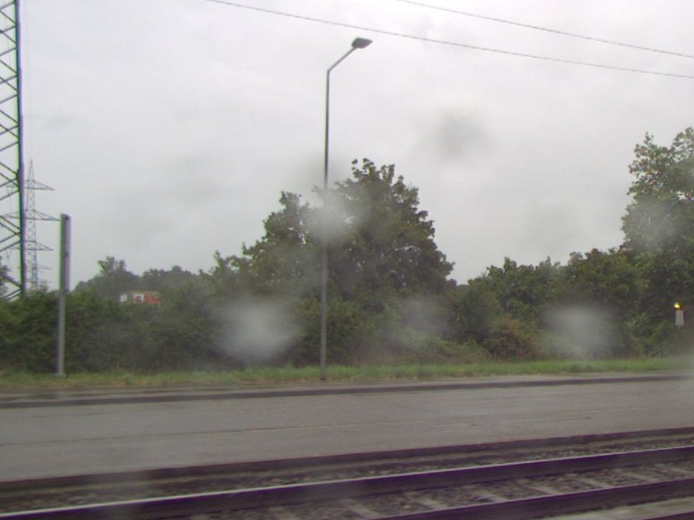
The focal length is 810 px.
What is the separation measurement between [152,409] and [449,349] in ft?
57.6

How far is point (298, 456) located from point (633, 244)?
4917 cm

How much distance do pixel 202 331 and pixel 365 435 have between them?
47.1 ft

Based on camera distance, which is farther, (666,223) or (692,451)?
(666,223)

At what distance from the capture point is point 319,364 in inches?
892

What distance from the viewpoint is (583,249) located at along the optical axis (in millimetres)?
39339

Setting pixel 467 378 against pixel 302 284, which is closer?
pixel 467 378

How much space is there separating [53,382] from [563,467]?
14.5 metres

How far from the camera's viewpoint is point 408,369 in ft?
78.9

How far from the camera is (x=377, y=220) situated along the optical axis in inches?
1313

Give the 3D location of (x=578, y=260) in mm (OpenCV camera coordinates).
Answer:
(11396, -1, 38924)

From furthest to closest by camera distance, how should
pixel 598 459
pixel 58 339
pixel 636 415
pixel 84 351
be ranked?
1. pixel 84 351
2. pixel 58 339
3. pixel 636 415
4. pixel 598 459

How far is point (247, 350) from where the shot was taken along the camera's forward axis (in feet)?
83.5

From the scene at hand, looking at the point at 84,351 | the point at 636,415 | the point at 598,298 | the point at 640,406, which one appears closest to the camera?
the point at 636,415

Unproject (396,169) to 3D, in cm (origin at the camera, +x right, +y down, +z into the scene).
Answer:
(234, -396, 3761)

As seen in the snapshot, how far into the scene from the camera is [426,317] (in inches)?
1321

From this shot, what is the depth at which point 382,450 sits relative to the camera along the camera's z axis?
8821 millimetres

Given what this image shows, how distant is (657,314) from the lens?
51478 mm

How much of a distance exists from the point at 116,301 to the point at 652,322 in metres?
36.4

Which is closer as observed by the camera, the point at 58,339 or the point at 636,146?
the point at 58,339

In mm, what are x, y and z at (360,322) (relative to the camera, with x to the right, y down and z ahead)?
(527, 2067, 28186)

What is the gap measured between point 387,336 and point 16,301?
40.3ft

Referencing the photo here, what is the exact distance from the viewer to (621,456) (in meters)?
9.16
